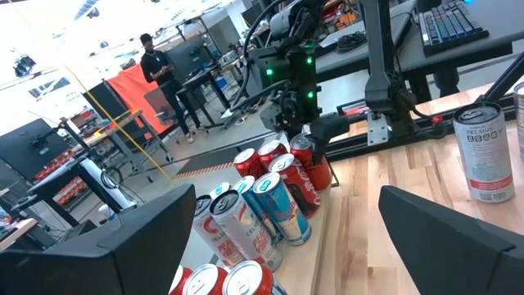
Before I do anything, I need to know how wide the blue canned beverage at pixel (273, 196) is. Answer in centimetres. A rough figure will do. 5 centimetres
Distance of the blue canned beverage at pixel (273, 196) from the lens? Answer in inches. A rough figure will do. 17 inches
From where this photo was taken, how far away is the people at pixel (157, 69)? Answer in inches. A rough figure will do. 161 inches
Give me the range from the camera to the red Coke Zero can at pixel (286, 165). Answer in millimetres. 489 millimetres
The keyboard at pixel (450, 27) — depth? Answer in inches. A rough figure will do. 33 inches
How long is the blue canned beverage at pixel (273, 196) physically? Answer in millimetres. 141 millimetres
